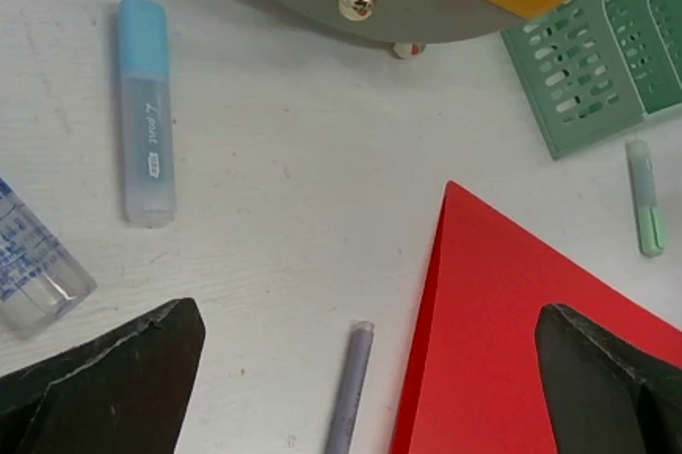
Seen from the camera, would moving rightward make the gripper's sideways miss of the folder worse?
no
For someone looking through this camera's viewfinder, is the folder on their right or left?
right
